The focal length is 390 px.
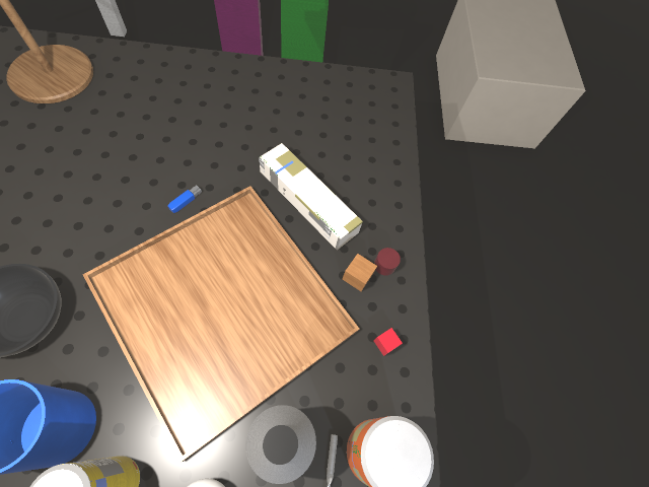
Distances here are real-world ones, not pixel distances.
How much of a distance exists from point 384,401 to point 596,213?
158.5 cm

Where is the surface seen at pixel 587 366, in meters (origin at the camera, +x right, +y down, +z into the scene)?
(0.909, 0.426, 1.342)

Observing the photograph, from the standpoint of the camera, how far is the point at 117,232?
0.579 metres

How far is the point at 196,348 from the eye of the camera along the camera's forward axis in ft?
1.686

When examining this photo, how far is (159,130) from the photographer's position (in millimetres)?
668

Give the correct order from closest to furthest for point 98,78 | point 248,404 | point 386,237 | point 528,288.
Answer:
point 248,404, point 386,237, point 98,78, point 528,288

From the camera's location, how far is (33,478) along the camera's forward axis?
440 mm

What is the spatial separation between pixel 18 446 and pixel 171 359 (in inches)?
7.14

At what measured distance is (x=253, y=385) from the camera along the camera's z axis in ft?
1.642

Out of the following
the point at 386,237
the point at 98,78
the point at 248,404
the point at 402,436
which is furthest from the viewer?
the point at 98,78

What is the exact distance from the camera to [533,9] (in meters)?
1.651

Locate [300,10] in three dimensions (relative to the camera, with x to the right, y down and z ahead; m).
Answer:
(-0.097, -0.949, 1.584)

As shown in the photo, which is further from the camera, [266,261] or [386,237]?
[386,237]

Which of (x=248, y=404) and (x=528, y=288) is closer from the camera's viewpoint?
(x=248, y=404)

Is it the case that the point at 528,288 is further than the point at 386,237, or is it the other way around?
the point at 528,288

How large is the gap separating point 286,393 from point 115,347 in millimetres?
232

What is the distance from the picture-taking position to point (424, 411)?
50.8cm

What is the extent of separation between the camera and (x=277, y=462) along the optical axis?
322 millimetres

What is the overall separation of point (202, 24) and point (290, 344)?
193.9cm

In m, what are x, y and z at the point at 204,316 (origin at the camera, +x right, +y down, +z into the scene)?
(-0.165, 0.100, 0.533)

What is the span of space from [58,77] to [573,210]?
1.791 m

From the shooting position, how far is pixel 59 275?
0.543 metres

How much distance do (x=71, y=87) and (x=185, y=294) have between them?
43.9 centimetres
